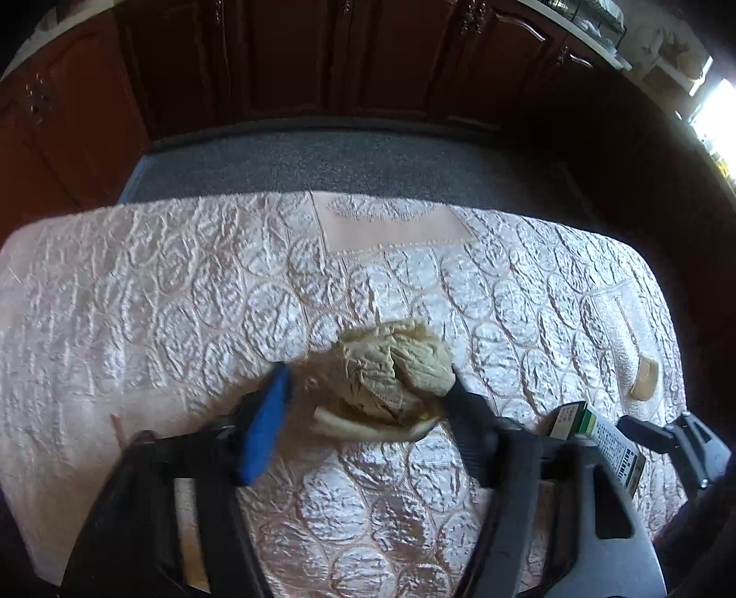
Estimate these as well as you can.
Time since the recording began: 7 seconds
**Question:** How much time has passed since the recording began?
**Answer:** 7 seconds

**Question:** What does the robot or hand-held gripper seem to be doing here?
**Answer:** It seems to be picking up or putting down a crumpled beige wad on a table.

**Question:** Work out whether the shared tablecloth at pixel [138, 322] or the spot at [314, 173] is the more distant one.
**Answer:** The spot at [314, 173]

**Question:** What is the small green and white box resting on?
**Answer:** on the shiny tablecloth

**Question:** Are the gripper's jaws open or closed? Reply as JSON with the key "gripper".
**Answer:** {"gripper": "open"}

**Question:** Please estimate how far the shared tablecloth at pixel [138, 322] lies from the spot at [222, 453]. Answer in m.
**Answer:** 0.11 meters

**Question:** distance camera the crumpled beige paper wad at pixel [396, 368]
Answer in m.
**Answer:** 0.10 meters

